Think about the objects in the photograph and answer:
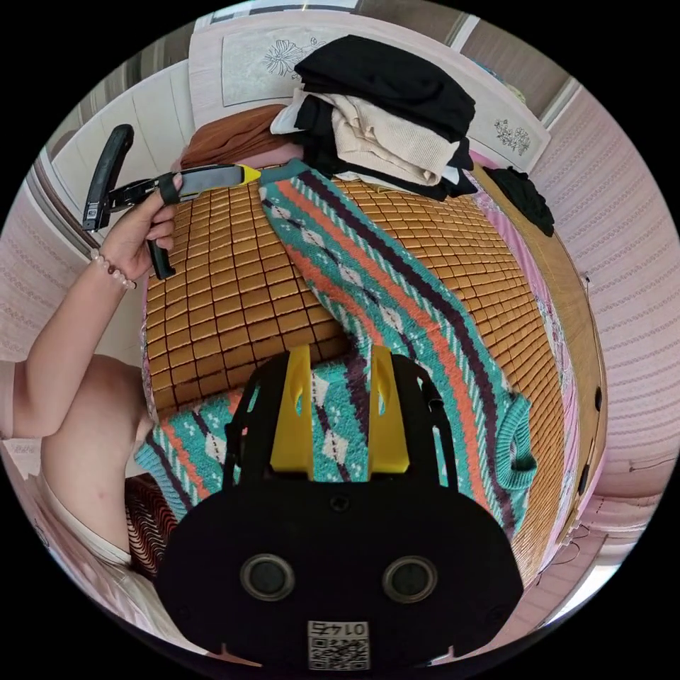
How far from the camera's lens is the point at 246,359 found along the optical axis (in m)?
0.249

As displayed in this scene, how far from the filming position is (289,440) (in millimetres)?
67

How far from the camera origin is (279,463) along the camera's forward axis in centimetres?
5.9

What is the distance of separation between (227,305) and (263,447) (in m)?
0.256

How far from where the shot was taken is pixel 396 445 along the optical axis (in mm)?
65

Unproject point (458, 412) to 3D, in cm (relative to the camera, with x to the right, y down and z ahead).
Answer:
(18.1, 10.1, 26.5)

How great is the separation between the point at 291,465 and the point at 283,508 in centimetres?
1.8

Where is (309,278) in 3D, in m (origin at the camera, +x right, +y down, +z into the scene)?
(-0.046, -0.103, 0.286)

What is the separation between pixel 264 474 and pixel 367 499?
35 millimetres

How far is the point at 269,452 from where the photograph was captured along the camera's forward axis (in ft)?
0.207

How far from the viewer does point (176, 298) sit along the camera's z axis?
245 mm

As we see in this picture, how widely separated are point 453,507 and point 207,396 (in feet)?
0.929

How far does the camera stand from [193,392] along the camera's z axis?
0.224 metres

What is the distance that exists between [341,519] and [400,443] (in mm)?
34

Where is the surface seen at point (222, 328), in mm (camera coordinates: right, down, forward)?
(-166, -26, 251)

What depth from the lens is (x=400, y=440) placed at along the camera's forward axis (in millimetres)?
66

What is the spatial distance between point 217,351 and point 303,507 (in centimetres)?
25.8

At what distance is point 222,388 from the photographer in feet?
0.766
